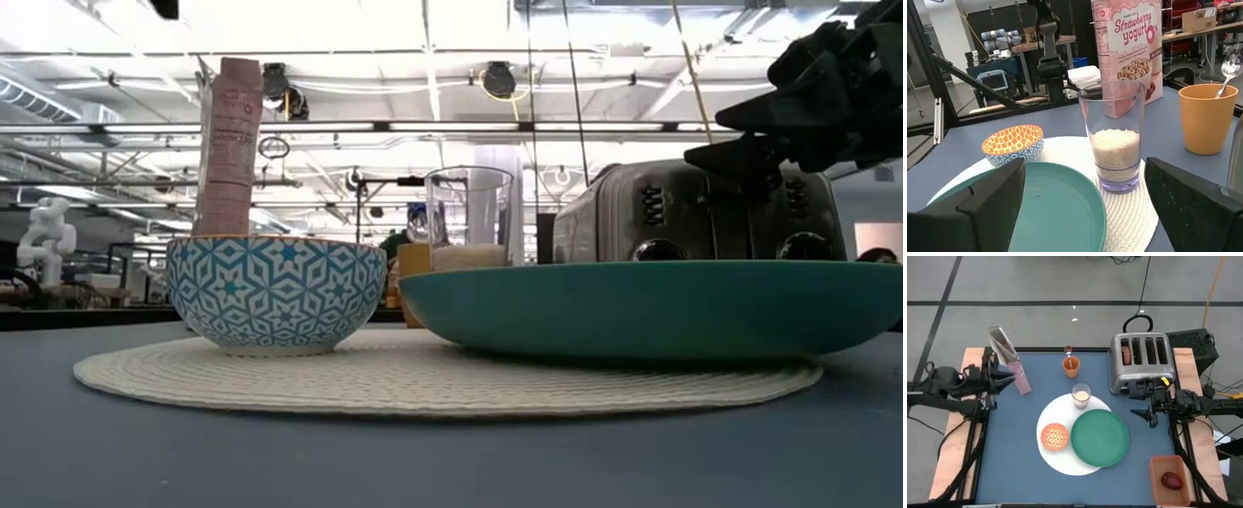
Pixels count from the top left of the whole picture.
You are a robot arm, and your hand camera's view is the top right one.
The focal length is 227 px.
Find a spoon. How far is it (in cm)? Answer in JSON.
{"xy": [1230, 62], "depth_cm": 35.2}
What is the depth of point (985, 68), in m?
2.519
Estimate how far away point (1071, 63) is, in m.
3.195
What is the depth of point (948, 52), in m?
4.961
